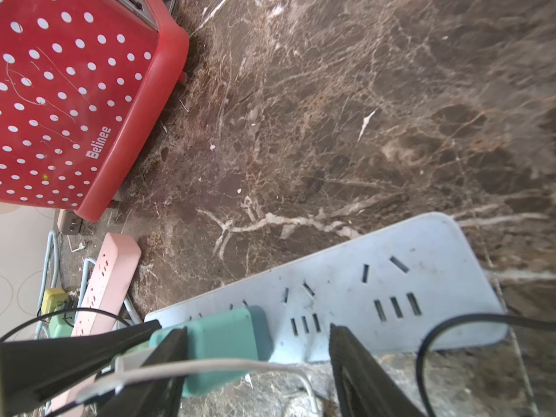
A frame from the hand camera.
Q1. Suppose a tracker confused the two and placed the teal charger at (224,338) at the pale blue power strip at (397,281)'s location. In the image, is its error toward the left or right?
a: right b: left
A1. a: right

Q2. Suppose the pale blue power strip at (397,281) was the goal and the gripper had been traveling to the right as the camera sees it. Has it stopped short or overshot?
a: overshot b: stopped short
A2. b: stopped short

